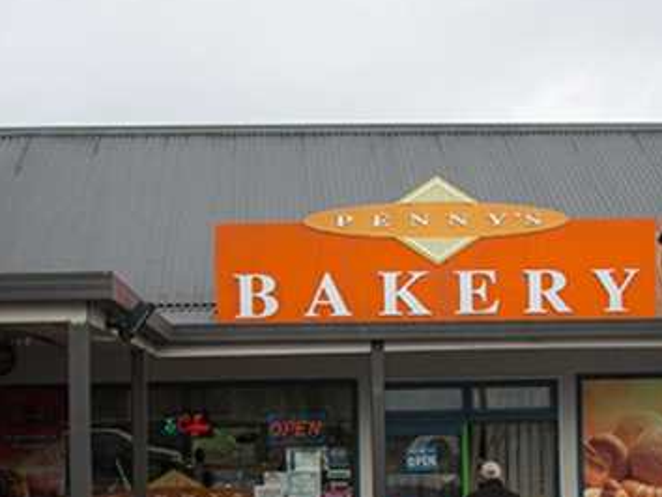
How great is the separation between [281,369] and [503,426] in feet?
6.99

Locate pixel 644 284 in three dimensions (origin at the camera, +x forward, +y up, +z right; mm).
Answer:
(11207, -285, 2483)

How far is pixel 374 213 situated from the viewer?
11.1m

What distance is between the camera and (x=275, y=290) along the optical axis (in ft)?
36.3

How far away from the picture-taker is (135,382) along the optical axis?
10.5 m

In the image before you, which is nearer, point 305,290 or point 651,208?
point 305,290

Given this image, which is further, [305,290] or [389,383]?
[389,383]

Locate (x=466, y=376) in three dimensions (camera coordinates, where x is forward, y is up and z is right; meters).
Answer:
(13.13, -1.18, 1.25)

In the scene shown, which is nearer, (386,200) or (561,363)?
(561,363)

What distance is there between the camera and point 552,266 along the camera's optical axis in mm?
11213

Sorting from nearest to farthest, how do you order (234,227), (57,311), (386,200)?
1. (57,311)
2. (234,227)
3. (386,200)

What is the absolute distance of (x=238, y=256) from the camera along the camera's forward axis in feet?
36.3

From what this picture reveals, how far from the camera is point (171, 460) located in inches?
515

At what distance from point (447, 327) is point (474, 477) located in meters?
2.42

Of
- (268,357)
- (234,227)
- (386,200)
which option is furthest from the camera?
(386,200)

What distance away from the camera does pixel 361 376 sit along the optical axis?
1305 cm

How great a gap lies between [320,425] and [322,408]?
16 cm

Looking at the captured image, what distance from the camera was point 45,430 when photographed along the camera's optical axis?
1303 cm

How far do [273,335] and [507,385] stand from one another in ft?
9.48

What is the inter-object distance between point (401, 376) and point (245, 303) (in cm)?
255

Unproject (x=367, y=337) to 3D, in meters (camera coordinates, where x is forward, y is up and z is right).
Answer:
(11.19, -0.70, 0.29)

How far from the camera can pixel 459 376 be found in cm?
1313

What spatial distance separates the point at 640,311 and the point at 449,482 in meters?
2.86
